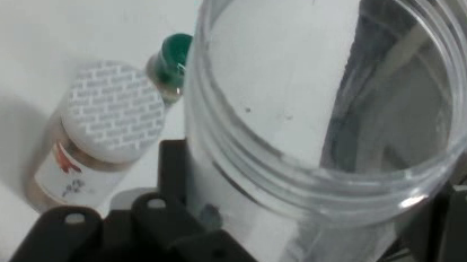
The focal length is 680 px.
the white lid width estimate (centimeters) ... 6
